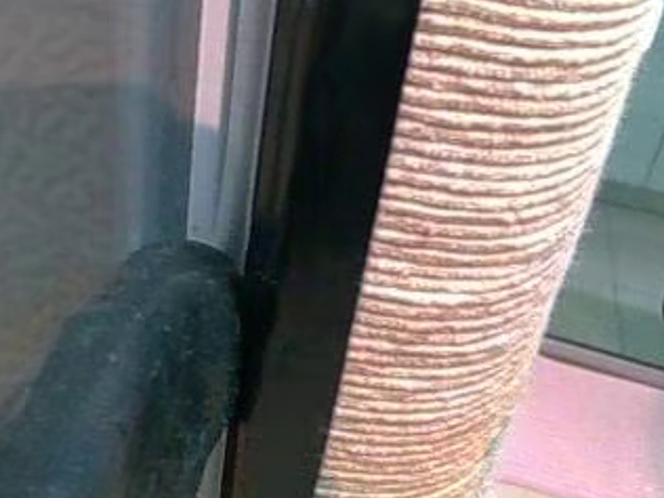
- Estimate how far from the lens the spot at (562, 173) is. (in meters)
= 0.080
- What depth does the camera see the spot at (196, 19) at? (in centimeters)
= 8.3
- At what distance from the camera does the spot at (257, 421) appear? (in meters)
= 0.096
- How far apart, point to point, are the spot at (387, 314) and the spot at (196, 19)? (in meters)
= 0.035
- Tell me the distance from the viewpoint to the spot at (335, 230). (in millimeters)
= 81
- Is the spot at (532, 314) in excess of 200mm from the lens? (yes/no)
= no
